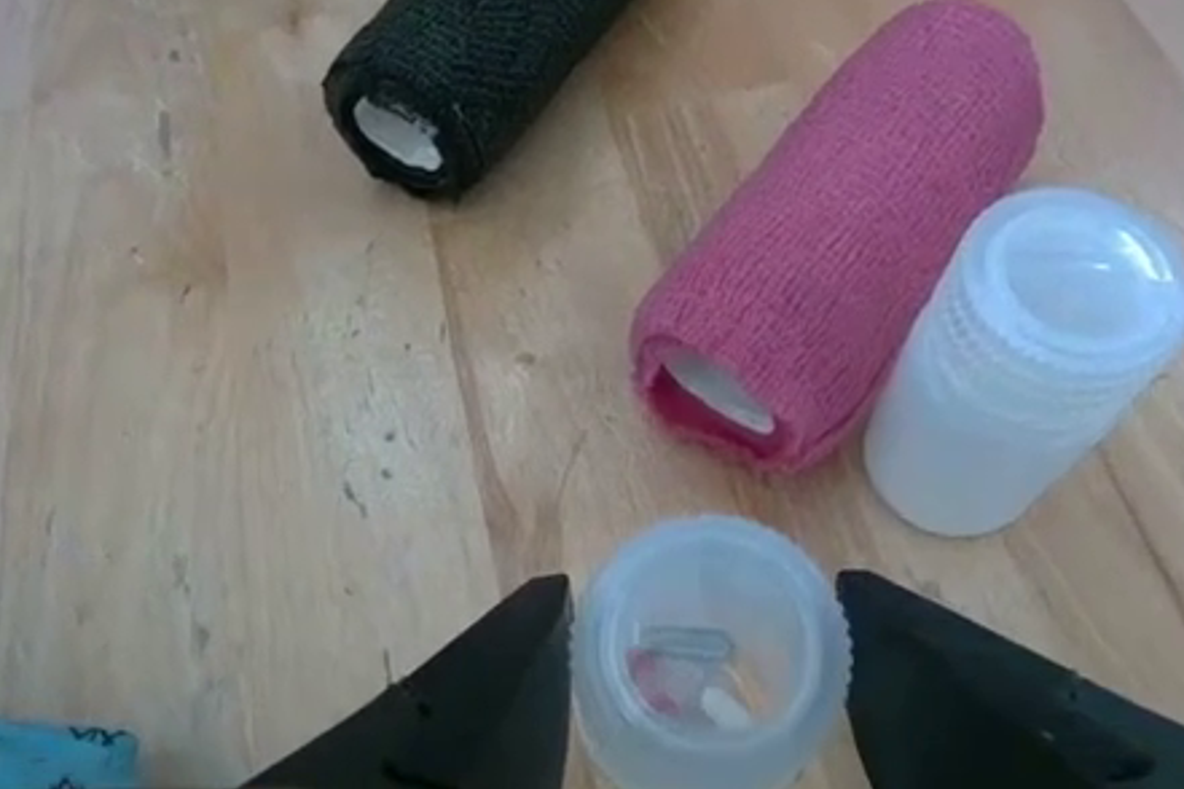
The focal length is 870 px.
- Someone wants to drag the white bottle to the black roll @ (484,38). Do they drag it right or left in the picture?
= left
- Robot gripper fingers open to 2.1 in: is the white bottle too wide to fit between them?
= Nope.
- Which direction, right or left, gets the pink roll @ (847,226) over to the black roll @ (484,38)?
= left
- The white bottle is fixed. To meet it, should the black roll @ (484,38) go farther from the camera or closer to the camera? Reply with one of those two words.
= closer
- As seen in the frame, should the white bottle be carried up or down to reach the pink roll @ (847,226)?
= up
- In the image, is the black roll @ (484,38) down or up with respect to the pink roll @ (847,226)?
= up
